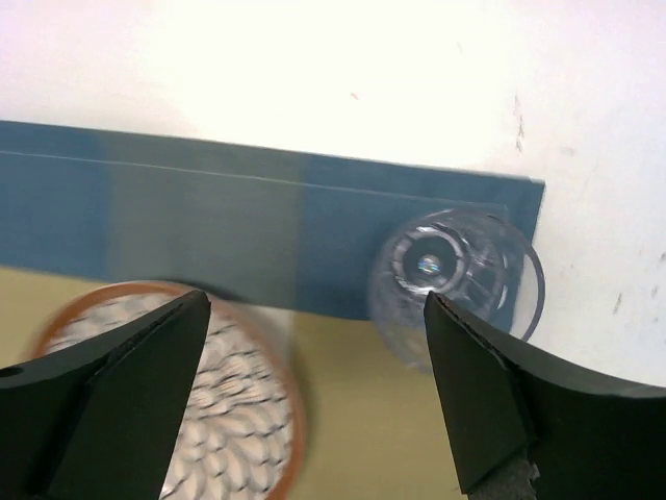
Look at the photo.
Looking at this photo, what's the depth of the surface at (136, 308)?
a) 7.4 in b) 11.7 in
b) 11.7 in

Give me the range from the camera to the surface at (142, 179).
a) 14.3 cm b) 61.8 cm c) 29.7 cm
c) 29.7 cm

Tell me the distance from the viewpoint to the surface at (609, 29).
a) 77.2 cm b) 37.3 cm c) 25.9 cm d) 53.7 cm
c) 25.9 cm

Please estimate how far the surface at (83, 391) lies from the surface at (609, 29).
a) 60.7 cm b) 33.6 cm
b) 33.6 cm

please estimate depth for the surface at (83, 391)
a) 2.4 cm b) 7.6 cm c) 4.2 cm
b) 7.6 cm

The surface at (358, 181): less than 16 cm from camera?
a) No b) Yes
a) No

